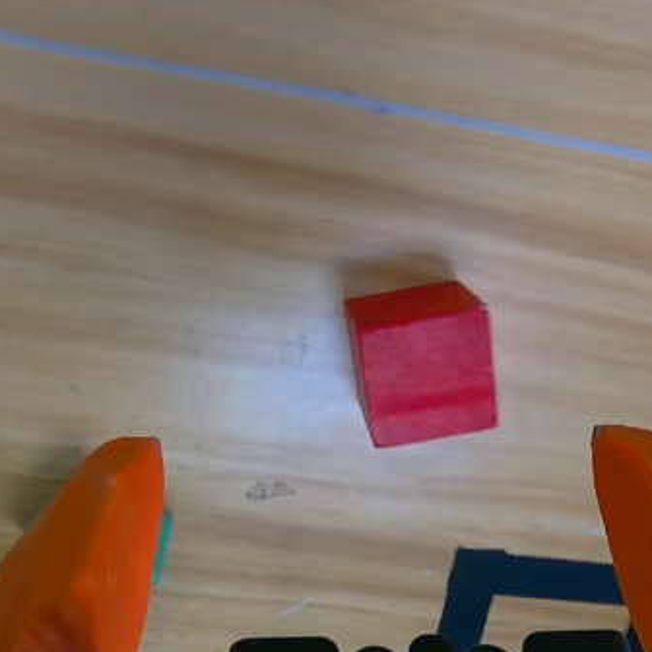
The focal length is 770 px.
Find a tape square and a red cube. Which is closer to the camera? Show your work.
Tape square: at (491, 577), depth ≈ 30.9 cm
Red cube: at (422, 363), depth ≈ 23.3 cm
Depths: 23.3 < 30.9
Answer: red cube
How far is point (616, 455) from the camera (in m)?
0.130
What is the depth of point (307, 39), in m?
0.231
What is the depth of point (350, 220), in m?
0.252
